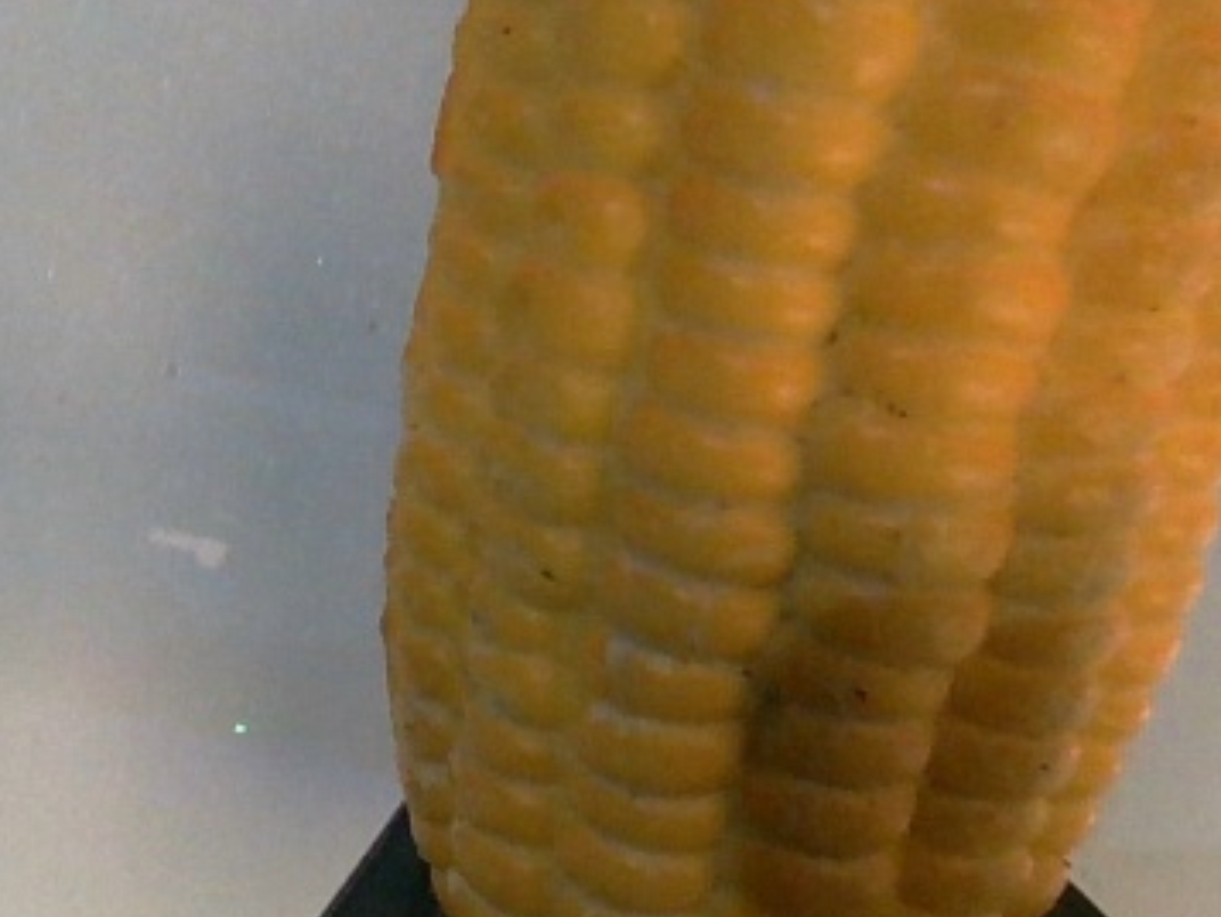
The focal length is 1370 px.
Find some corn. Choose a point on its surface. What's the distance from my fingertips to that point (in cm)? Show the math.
Where the fingertips would meet: at (685, 794), depth ≈ 10.0 cm
Corn: at (925, 8), depth ≈ 5.6 cm
Forward = object depth - fingertip depth = 5.6 - 10.0 = -4.4 cm
Right of the fingertips ≈ 0.7 cm
Down from the fingertips ≈ -4.2 cm
Distance = √(forward² + right² + down²) = √((-4.4)² + 0.7² + (-4.2)²) = 6.1 cm
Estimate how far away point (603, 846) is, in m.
0.067
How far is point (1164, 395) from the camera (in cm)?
6.1
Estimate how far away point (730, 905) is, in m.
0.067
